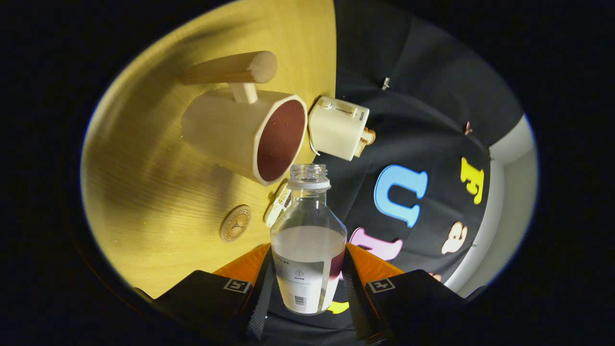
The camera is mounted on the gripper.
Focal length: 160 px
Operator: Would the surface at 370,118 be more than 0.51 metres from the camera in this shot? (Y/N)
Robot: Y
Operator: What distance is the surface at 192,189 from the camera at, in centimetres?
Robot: That's 13.7 centimetres.
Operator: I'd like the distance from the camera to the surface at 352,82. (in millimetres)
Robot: Looks like 889 millimetres.
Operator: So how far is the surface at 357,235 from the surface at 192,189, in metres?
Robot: It's about 0.713 metres.
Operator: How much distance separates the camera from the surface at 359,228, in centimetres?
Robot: Roughly 69.4 centimetres from the viewpoint.
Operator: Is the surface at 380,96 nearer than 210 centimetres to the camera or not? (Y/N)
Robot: Y
